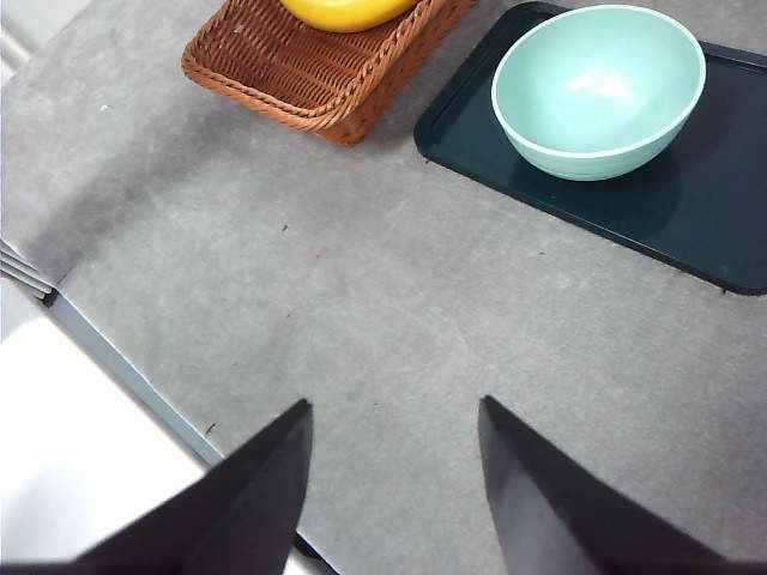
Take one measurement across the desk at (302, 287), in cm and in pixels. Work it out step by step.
Real size ≈ 49.5 cm
Edge pixels: (62, 287), (717, 287)
Apparent size = 717 - 62 = 655 px
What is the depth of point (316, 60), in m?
0.489
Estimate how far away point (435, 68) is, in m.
0.452
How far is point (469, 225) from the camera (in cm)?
37.7
